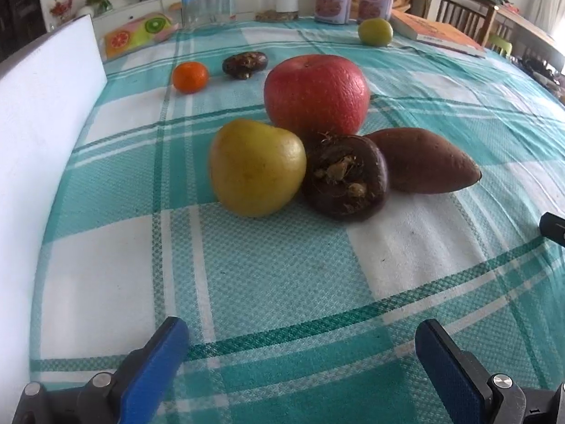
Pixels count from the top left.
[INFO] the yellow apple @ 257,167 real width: 4 cm.
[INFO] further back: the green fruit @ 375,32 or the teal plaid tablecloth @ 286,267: The green fruit.
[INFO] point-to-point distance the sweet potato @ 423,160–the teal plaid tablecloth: 9 cm.
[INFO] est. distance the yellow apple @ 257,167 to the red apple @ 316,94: 6 cm.
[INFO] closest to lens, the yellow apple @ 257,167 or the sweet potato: The yellow apple.
